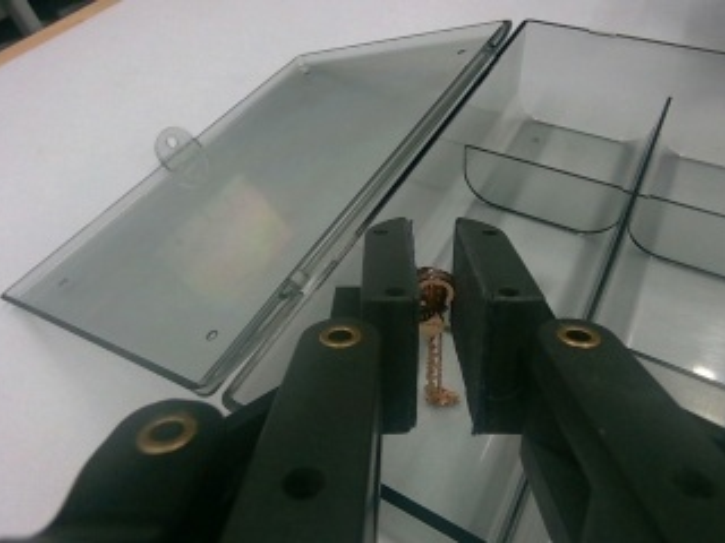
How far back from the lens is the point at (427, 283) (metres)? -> 0.104 m.
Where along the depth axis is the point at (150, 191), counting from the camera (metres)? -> Depth: 0.221 m.
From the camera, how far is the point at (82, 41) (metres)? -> It's 0.326 m away.
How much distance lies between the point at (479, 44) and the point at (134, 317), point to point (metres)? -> 0.223 m or so.
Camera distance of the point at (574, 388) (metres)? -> 0.060 m.
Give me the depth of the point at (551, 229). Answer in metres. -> Close to 0.176 m.
